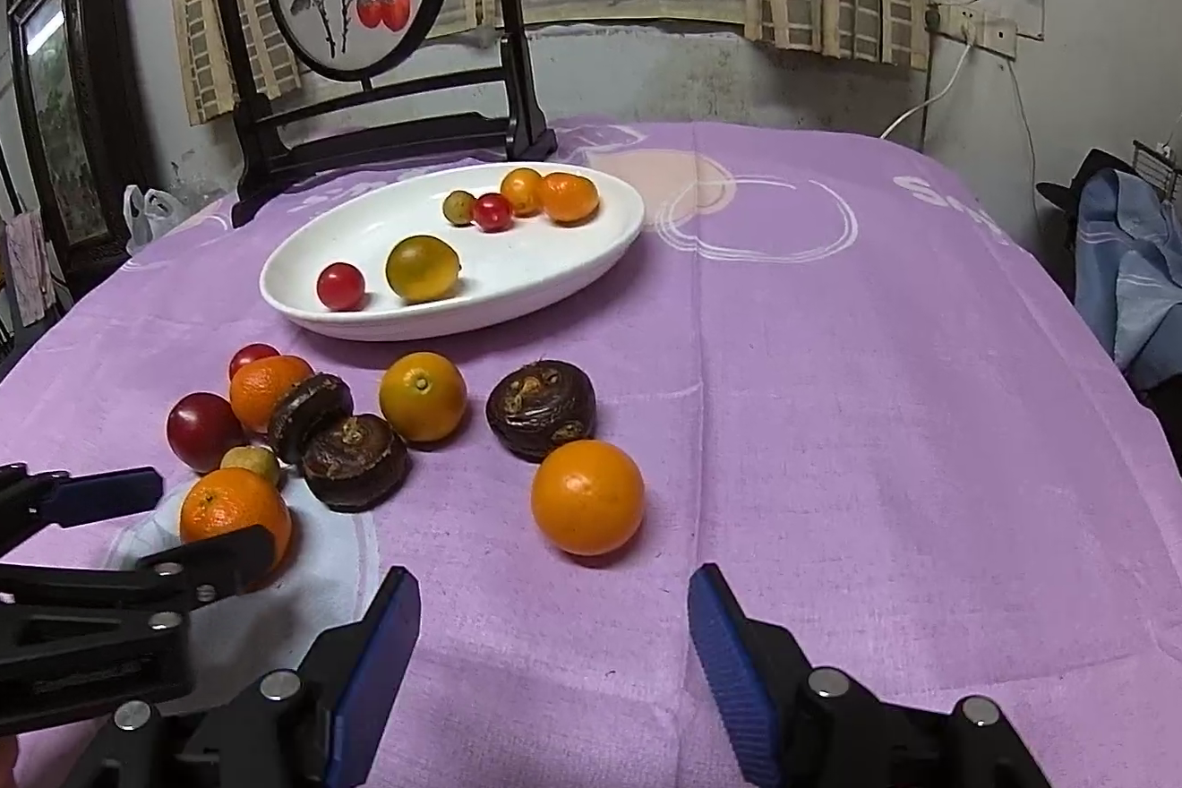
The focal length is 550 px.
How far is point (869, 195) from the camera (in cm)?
36.6
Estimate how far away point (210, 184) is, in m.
1.253
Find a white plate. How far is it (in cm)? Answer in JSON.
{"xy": [512, 289], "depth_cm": 25.0}
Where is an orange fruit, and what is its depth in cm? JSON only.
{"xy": [587, 492], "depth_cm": 16.8}
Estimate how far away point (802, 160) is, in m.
0.424
